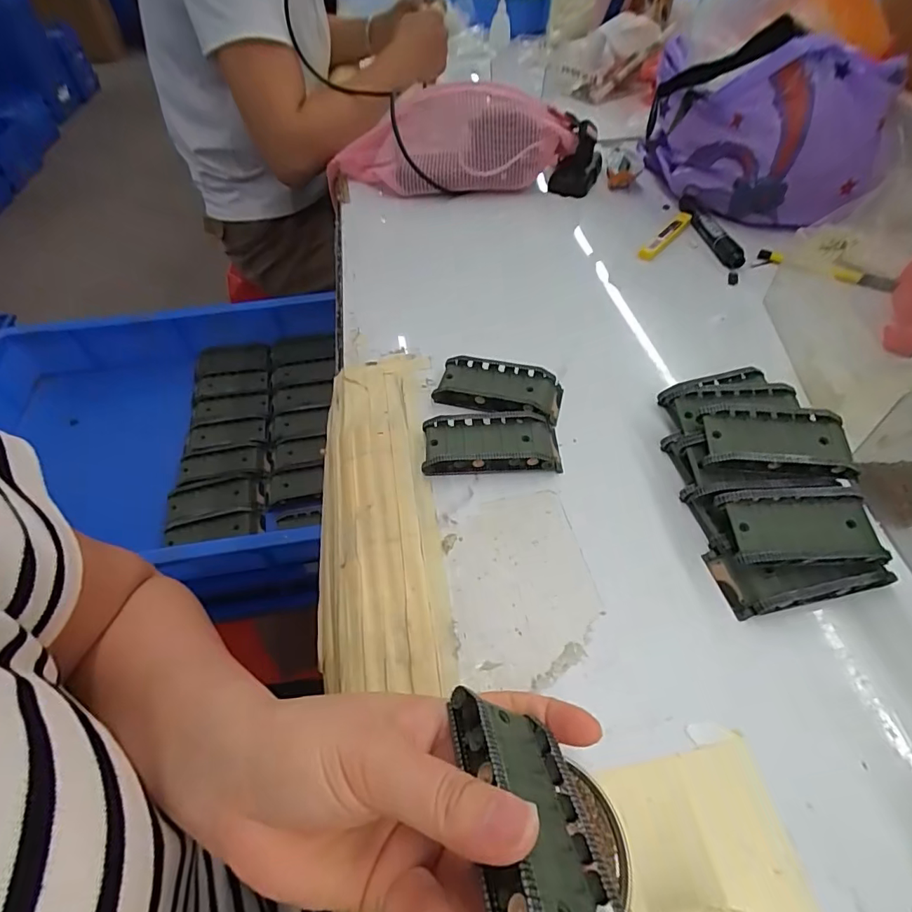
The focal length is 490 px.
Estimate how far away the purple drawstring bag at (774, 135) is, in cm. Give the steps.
Opposite edges: (648, 122), (890, 122)
Physical size across the view ≈ 26.0 cm
Size in pixels = 890 − 648 = 242 px
Distance from the camera = focal length × physical size / size in pixels = 490 × 26.0 / 242 = 52.6 cm
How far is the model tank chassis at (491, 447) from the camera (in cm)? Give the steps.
Opposite edges: (425, 445), (557, 442)
Physical size across the view ≈ 9.6 cm
Size in pixels = √((557 − 425)² + (445 − 442)²) = 132 px
Distance from the camera = focal length × physical size / size in pixels = 490 × 9.6 / 132 = 35.6 cm
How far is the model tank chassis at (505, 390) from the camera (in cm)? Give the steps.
Opposite edges: (441, 376), (562, 399)
Physical size across the view ≈ 9.7 cm
Size in pixels = √((562 − 441)² + (399 − 376)²) = 123 px
Distance from the camera = focal length × physical size / size in pixels = 490 × 9.7 / 123 = 38.6 cm
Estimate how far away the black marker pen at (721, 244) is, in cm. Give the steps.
Opposite edges: (695, 211), (741, 267)
Physical size across the view ≈ 7.9 cm
Size in pixels = √((741 − 695)² + (267 − 211)²) = 72 px
Distance from the camera = focal length × physical size / size in pixels = 490 × 7.9 / 72 = 53.8 cm
